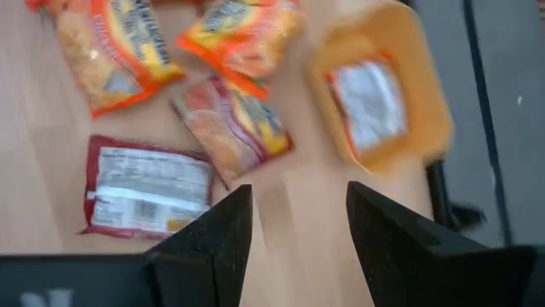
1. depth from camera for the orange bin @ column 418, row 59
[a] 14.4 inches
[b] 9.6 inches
[a]
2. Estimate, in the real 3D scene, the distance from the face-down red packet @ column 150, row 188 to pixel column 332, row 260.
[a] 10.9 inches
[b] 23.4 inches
[a]
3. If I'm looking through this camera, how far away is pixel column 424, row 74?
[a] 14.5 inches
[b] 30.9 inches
[a]
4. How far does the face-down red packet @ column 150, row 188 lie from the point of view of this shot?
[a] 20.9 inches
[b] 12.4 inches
[b]
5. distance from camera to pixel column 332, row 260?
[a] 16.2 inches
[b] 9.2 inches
[a]
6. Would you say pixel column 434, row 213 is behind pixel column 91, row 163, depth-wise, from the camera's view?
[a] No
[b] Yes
[b]
